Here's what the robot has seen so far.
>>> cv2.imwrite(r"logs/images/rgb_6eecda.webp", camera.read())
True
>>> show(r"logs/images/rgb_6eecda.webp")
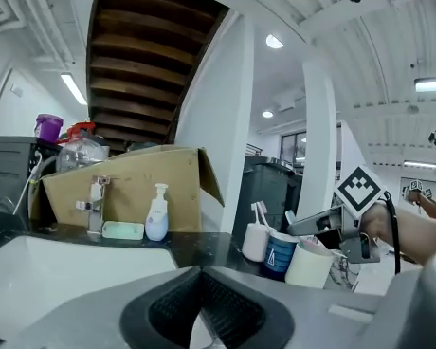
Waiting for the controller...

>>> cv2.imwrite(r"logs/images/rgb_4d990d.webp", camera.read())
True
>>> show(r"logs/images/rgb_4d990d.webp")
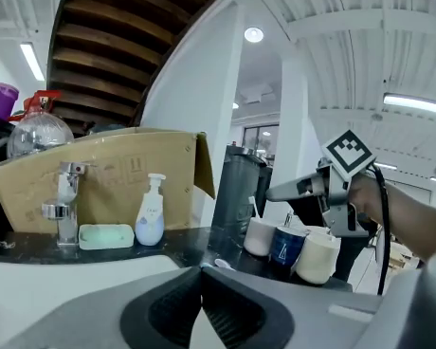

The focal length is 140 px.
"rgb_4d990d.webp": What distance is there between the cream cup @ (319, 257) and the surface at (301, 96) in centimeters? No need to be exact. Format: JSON {"answer_cm": 159}
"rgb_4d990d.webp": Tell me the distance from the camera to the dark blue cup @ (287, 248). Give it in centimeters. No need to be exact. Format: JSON {"answer_cm": 30}
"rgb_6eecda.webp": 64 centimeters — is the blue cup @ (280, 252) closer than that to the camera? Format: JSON {"answer": true}
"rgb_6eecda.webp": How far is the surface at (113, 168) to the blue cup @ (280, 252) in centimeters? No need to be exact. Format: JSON {"answer_cm": 51}
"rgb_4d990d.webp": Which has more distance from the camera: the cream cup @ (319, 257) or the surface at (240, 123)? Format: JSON {"answer": "surface at (240, 123)"}
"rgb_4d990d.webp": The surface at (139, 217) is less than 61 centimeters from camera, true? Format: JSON {"answer": true}
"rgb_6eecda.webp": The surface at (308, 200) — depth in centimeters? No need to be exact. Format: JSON {"answer_cm": 121}
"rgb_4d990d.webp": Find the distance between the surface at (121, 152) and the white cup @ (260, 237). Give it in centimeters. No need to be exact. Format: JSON {"answer_cm": 40}
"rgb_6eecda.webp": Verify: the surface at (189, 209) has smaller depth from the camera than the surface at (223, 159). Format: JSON {"answer": true}
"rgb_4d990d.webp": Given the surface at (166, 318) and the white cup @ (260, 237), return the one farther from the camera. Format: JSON {"answer": "white cup @ (260, 237)"}
